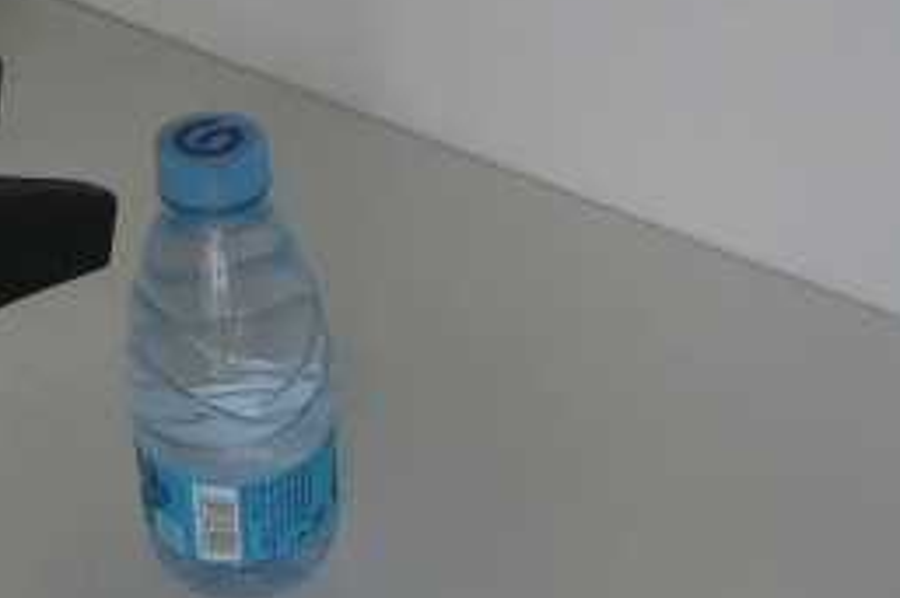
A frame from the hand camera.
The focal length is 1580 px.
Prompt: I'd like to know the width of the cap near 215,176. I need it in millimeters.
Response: Approximately 31 millimeters.

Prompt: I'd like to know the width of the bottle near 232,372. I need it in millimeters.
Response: Approximately 61 millimeters.

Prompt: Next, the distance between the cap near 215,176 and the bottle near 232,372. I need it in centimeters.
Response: That's roughly 6.1 centimeters.

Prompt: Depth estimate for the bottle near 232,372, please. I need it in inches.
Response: Estimated at 18.1 inches.

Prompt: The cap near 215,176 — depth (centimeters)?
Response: Roughly 43.2 centimeters.

